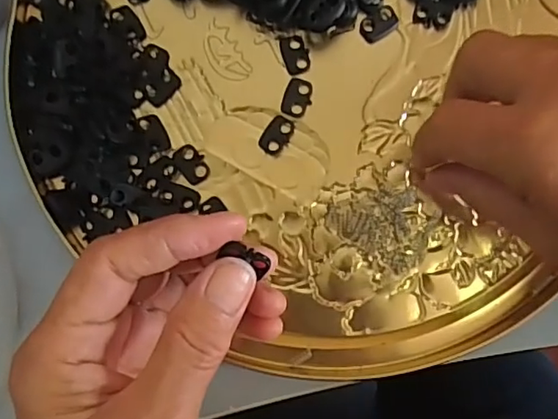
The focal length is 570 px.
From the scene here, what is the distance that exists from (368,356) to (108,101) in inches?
6.73

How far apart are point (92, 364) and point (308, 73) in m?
0.17

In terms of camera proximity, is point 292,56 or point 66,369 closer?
point 66,369

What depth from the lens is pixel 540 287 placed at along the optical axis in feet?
0.86

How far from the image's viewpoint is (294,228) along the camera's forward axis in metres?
0.27

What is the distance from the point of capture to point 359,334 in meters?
0.27

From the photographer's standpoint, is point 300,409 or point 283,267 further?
point 300,409

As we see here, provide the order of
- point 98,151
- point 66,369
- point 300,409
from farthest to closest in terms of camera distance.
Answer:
point 300,409 → point 98,151 → point 66,369

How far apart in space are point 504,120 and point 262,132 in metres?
0.12

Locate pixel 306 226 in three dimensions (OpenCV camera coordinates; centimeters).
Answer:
(1.3, 0.8, 26.9)

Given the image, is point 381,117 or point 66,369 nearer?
point 66,369

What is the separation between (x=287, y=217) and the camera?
269 millimetres

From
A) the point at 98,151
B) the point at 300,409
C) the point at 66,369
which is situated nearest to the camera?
the point at 66,369

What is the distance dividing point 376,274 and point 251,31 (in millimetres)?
133

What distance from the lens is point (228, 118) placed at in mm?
276

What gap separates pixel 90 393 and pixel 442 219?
0.558 ft

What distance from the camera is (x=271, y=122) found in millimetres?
275

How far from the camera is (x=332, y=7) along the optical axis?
0.27 meters

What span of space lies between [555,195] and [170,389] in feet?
0.45

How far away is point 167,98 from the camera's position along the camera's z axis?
0.914 ft

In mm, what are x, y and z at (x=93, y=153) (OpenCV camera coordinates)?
(-84, -25, 262)

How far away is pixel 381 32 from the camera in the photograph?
10.96 inches

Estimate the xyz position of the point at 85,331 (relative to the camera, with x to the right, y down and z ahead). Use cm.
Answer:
(-6.2, 4.0, 18.6)
